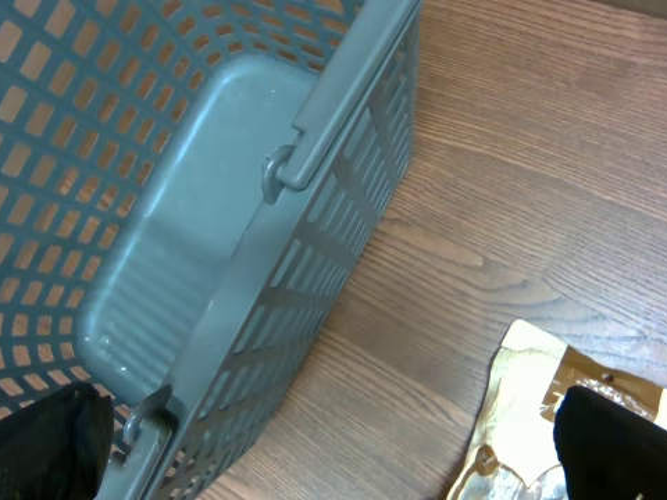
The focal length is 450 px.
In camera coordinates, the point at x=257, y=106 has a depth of 46 cm.
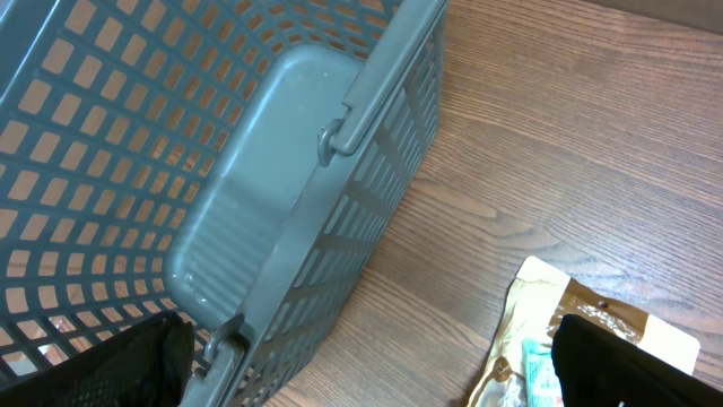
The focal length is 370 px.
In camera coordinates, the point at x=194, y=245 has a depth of 47 cm.
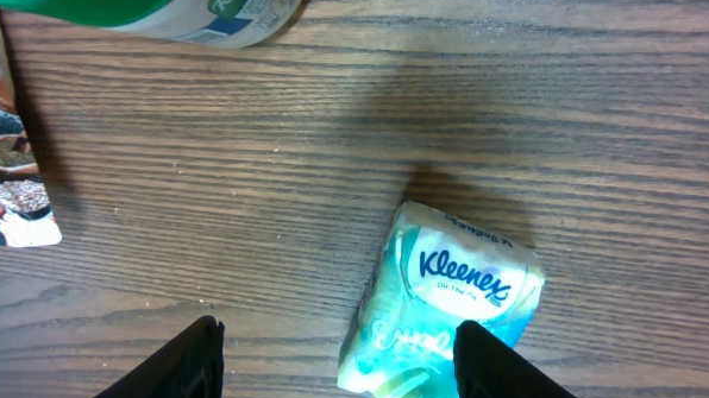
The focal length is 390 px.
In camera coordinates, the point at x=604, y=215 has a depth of 14 cm.
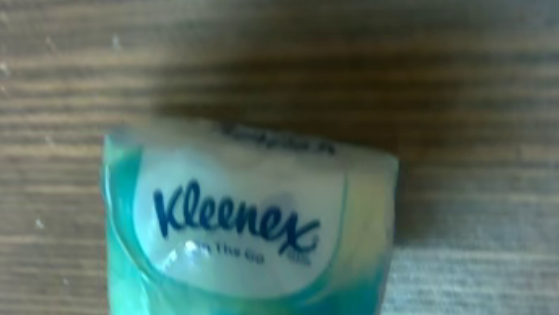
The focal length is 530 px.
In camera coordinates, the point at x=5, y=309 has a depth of 14 cm.
